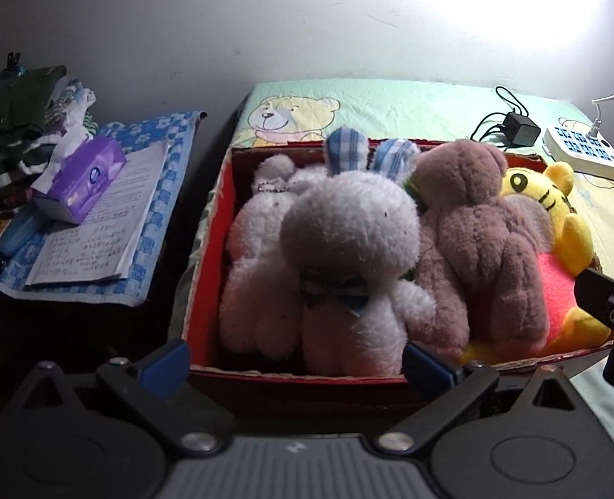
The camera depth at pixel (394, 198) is 170 millimeters.
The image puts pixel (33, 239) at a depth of 430 millimeters.
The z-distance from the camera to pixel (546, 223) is 202 millimeters.
